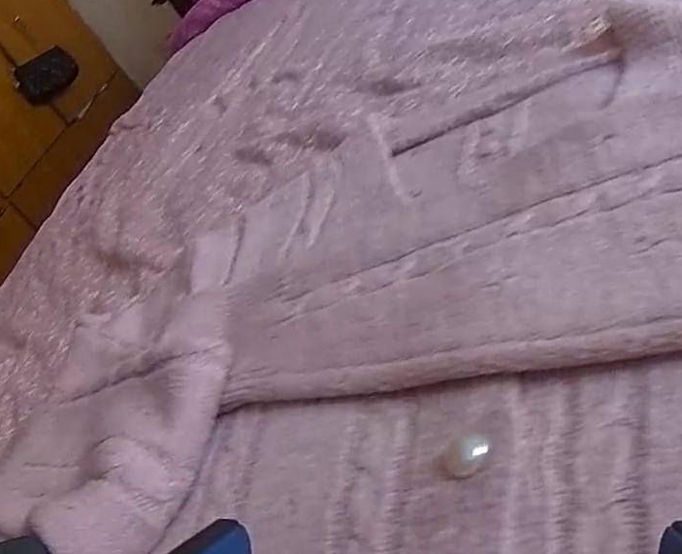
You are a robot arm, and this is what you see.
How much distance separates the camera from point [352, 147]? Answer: 403 millimeters
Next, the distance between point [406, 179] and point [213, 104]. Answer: 536 millimeters
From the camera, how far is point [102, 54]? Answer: 2660 millimeters
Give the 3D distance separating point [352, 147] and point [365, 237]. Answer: 104 millimeters
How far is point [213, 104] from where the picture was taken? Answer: 833 millimeters
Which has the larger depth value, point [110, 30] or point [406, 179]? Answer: point [110, 30]
